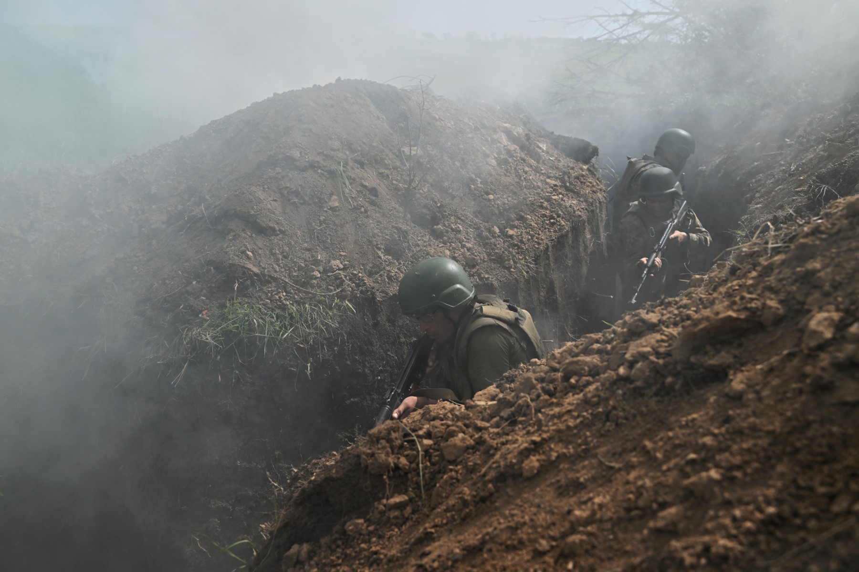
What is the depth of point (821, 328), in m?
1.479
